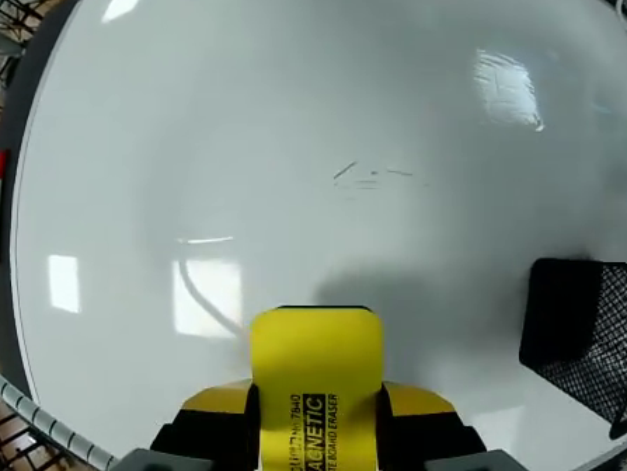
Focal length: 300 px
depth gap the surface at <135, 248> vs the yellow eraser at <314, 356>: 0.079 m
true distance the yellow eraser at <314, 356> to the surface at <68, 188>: 0.241 m
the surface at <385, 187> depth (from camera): 0.159 m
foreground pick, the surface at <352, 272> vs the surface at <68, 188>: the surface at <352, 272>
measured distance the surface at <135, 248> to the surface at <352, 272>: 0.142 m
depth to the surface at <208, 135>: 0.171 m
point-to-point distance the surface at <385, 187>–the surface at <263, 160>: 0.071 m
